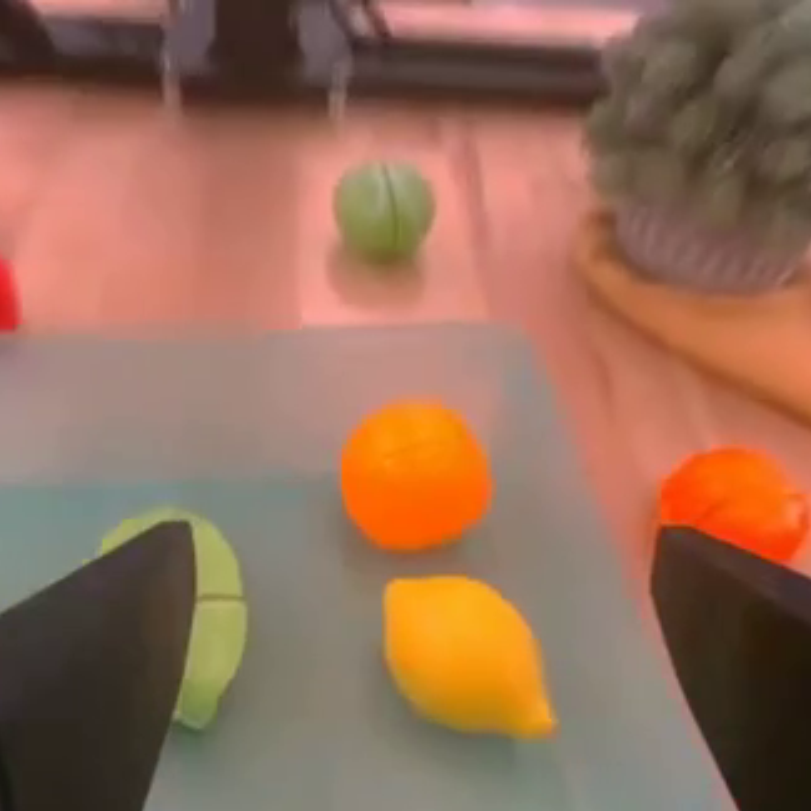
Horizontally, the gripper falls on this side of the round orange fruit located at (x=417, y=475) in the photo: left
The displacement taking the yellow lemon located at (x=460, y=645) to the round orange fruit located at (x=417, y=475), expressed in the camera's left/right, up/down and forward/back, is 0.3 inches left, 1.9 inches up and 1.5 inches forward.
